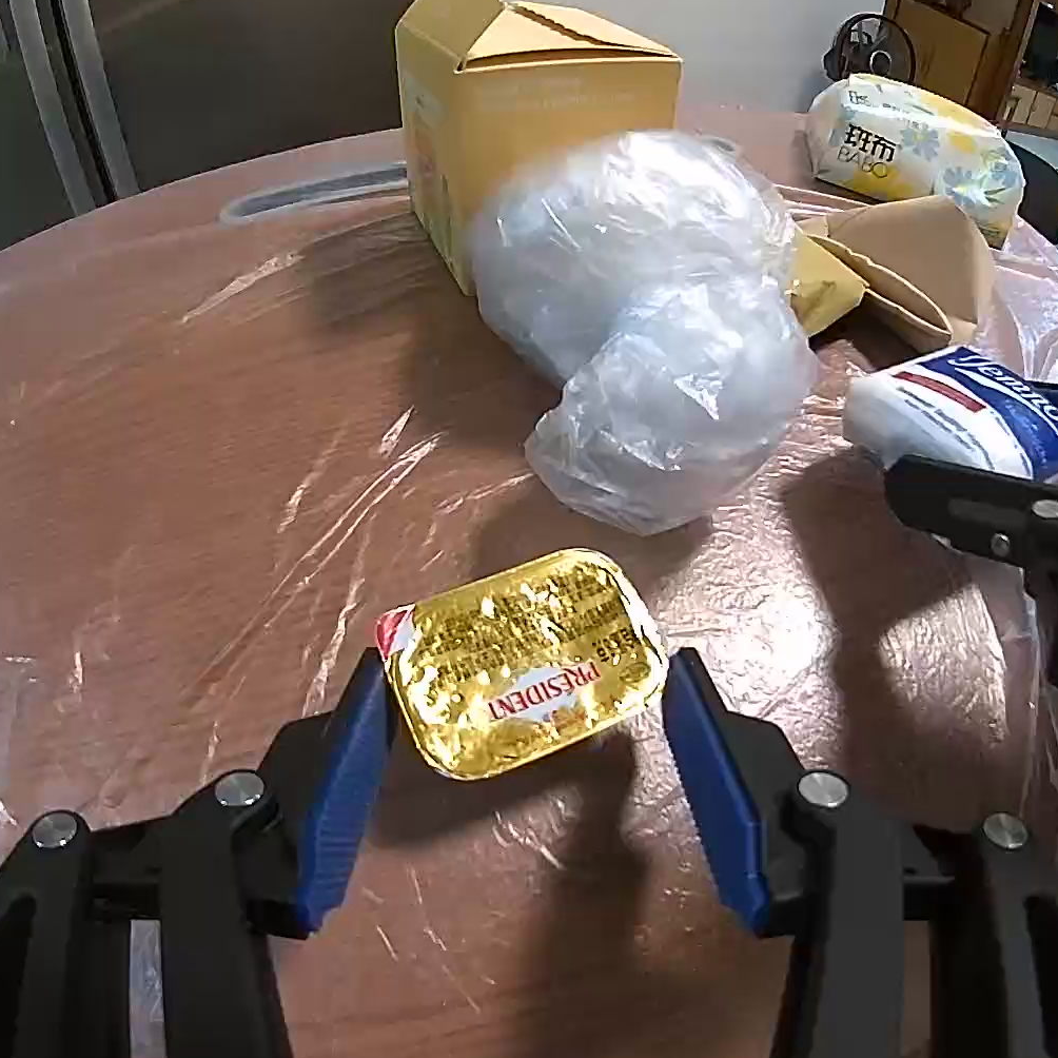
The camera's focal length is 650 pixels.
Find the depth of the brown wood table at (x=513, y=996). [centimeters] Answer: Looks like 10.0 centimeters.
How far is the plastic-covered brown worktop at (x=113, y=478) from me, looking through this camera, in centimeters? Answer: The camera is 16.6 centimeters from the plastic-covered brown worktop at (x=113, y=478).
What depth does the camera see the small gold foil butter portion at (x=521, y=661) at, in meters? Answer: Approximately 0.113 meters.
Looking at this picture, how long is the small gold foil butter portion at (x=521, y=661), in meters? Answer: Best guess, 0.049 meters.
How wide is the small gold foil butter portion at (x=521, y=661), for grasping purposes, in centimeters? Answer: I'd say 3.5 centimeters.
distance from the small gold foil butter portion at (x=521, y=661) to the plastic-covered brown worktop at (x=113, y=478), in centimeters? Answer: About 13.9 centimeters, straight-line.
